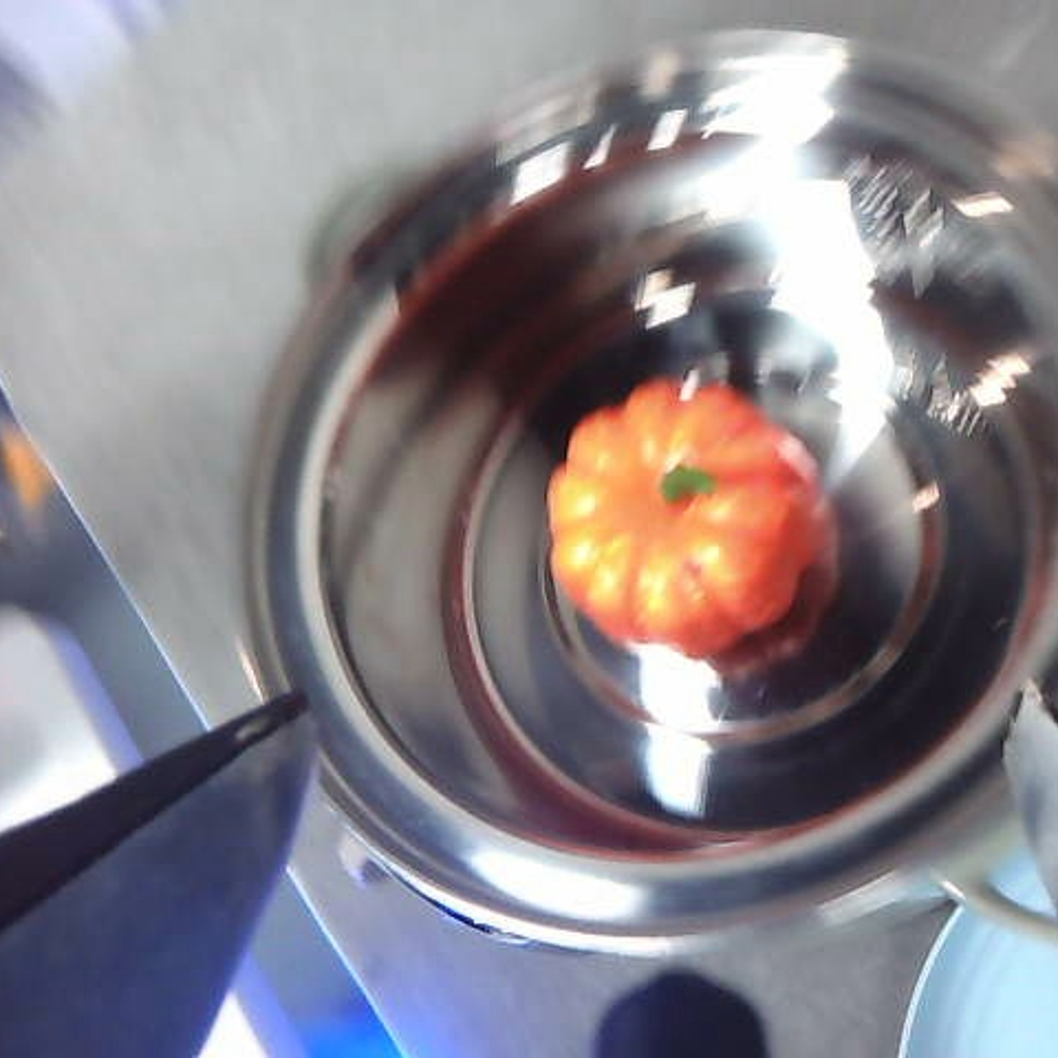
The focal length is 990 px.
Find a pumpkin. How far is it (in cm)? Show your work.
Position in the image: (688, 530)
Edge pixels: (615, 637), (748, 401)
Span in pixels = √((748 - 615)² + (637 - 401)²) = 271 px
True span ≈ 7.8 cm
Depth = focal length × true span / span in pixels = 990 × 7.8 / 271 = 28.5 cm
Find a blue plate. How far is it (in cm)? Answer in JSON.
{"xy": [997, 992], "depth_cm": 29.9}
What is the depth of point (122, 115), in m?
0.589
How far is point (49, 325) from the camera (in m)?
0.543
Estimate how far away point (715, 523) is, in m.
0.268
